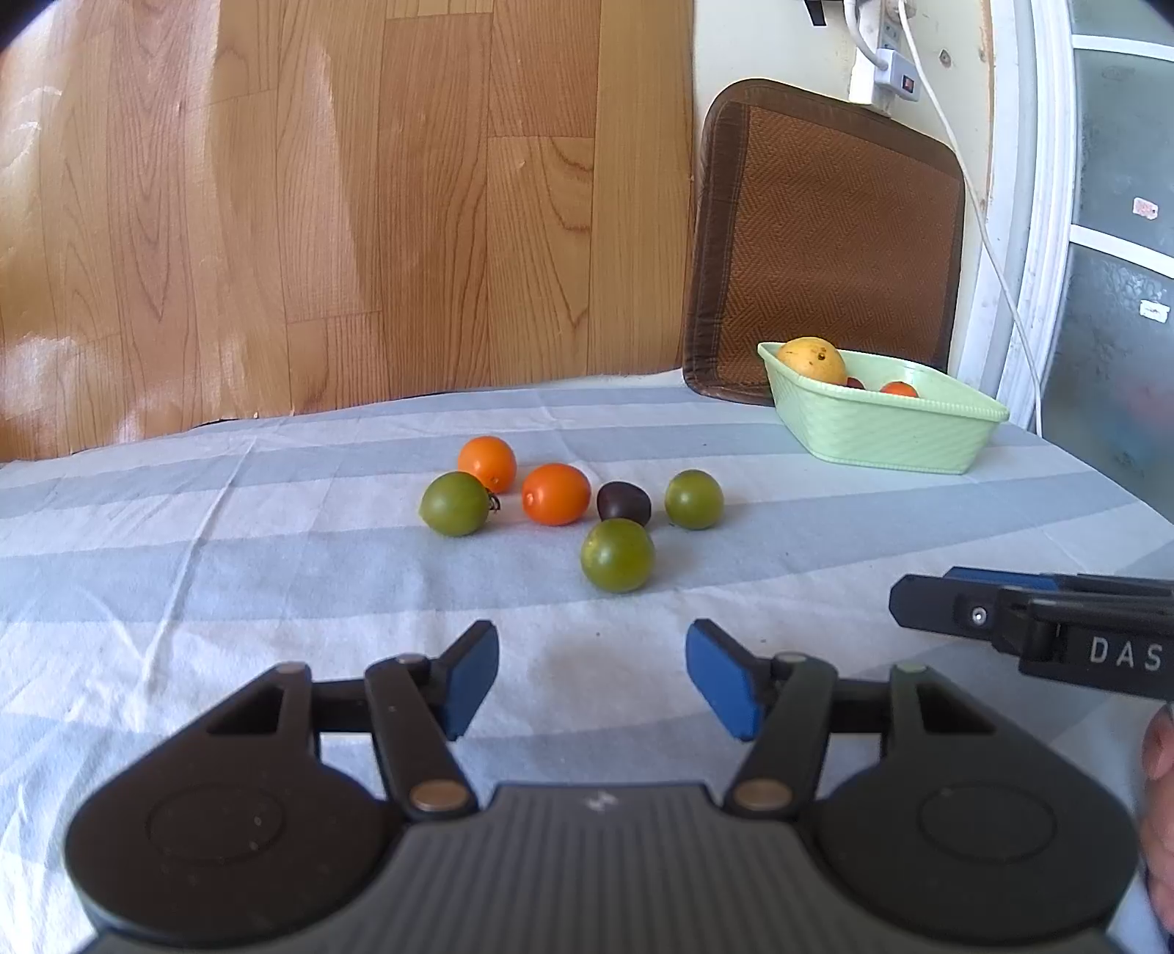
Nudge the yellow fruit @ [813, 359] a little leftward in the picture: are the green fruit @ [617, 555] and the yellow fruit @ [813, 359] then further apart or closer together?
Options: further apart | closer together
closer together
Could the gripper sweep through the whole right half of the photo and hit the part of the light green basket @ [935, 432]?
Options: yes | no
yes
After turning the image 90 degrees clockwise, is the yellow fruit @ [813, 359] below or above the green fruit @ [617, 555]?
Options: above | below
below
